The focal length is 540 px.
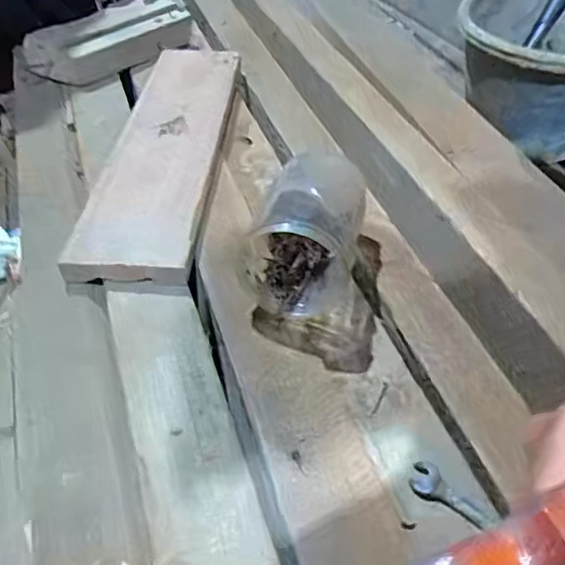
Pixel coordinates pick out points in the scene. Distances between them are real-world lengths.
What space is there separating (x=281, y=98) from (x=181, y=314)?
0.460 m

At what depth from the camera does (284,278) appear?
0.515 metres

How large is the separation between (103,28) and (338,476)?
2.460 feet

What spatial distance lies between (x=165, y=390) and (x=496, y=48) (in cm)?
66.0

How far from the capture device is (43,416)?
1.384 feet

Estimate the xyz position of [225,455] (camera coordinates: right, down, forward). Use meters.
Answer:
(-0.042, 0.127, 0.399)

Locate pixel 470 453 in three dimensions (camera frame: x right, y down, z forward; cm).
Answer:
(14.5, 13.2, 42.0)

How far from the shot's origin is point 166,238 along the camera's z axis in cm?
53.2

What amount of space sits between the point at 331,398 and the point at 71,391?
20.9 centimetres

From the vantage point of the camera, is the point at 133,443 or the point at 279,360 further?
the point at 279,360

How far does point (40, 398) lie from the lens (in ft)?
1.431

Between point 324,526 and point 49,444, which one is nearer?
point 324,526

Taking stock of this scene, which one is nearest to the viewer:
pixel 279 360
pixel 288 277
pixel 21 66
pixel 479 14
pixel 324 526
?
pixel 324 526

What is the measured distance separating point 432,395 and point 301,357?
4.49 inches

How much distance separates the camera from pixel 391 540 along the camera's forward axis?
36.5 cm

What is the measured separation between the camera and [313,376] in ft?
1.486

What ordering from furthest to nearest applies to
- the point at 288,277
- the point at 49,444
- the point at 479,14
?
1. the point at 479,14
2. the point at 288,277
3. the point at 49,444

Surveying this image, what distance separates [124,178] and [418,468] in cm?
42.4

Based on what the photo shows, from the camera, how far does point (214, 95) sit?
0.763 metres

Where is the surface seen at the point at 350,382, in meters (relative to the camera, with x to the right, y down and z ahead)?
(0.057, 0.084, 0.455)

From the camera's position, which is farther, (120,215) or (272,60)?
(272,60)

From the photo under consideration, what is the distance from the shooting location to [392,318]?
0.503m

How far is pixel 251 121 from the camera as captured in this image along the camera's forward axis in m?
0.755
